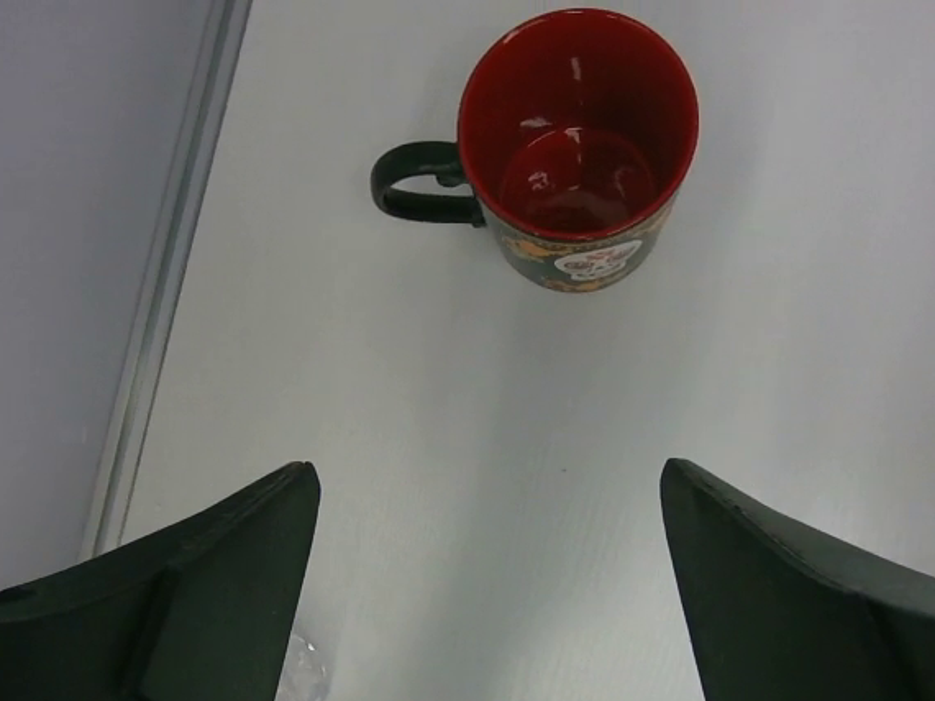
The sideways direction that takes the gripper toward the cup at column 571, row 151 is right.
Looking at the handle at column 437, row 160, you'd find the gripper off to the right in this shot.
